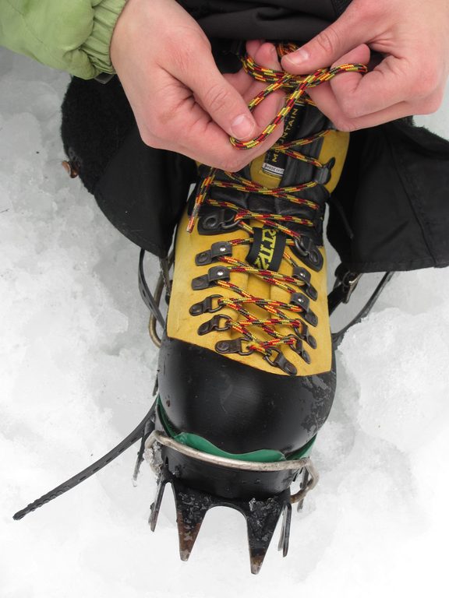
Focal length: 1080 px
the green rubber strip on boot camera range: 25.9 in
